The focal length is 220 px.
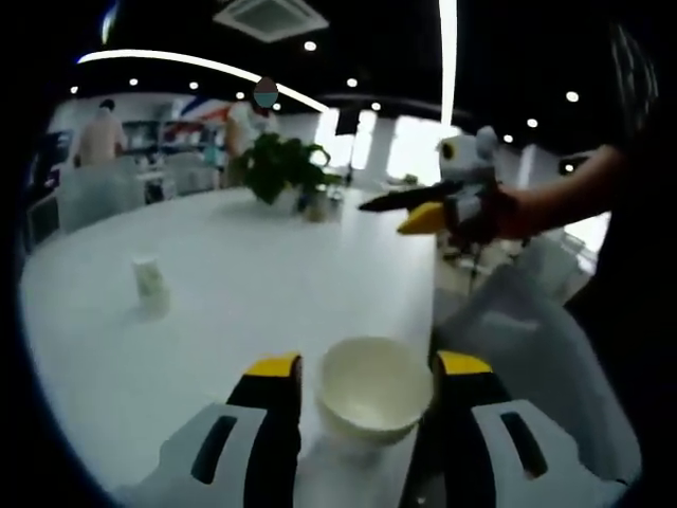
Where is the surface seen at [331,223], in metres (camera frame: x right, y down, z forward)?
(-0.106, -0.130, 0.794)

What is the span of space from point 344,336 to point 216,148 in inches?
167.70

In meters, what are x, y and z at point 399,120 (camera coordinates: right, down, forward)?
(0.891, -3.286, 4.506)

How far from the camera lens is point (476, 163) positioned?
0.225 metres

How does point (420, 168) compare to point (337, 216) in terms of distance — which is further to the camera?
point (420, 168)

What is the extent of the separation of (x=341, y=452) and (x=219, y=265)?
398 millimetres

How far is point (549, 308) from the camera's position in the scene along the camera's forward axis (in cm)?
17.8

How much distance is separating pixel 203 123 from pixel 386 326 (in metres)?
5.502

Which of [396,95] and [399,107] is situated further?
[399,107]

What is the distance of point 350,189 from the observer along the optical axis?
1892 mm

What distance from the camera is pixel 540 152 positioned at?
10.871ft

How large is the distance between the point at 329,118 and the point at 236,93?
2507 mm

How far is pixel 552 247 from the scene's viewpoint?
1105mm

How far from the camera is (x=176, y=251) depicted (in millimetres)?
392

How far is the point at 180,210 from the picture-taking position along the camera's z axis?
66.3 cm

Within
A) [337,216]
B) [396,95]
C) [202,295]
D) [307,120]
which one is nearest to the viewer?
[202,295]

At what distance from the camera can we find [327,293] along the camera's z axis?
1.269 feet
